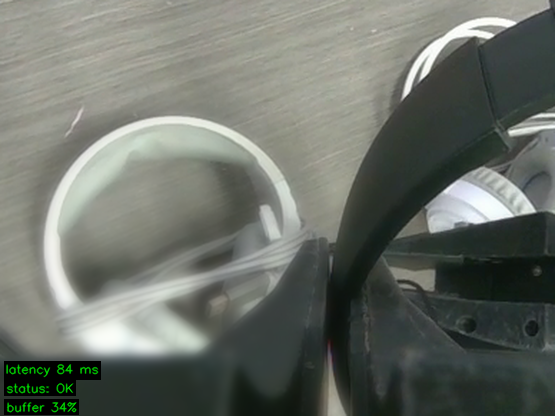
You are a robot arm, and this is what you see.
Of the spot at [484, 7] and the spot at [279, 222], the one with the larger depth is the spot at [484, 7].
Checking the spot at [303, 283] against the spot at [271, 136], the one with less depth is the spot at [303, 283].
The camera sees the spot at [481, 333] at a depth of 296 mm.
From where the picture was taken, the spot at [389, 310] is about 95 mm away.
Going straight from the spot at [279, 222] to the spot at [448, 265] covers 159 mm.
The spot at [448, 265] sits 321 mm from the camera.
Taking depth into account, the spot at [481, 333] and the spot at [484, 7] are 385 mm apart.
